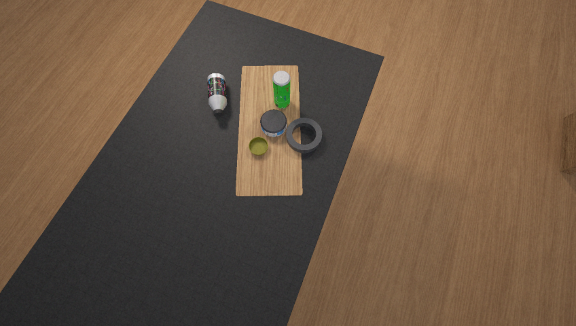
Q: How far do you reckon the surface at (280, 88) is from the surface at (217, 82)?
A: 22.6 cm
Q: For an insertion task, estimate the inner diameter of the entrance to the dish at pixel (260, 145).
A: 5.7 cm
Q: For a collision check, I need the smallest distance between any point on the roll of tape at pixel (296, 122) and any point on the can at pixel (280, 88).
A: 6.3 cm
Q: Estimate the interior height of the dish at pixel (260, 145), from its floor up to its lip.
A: 1.3 cm
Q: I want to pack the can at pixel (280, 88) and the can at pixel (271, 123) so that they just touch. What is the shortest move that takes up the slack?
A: 2.3 cm
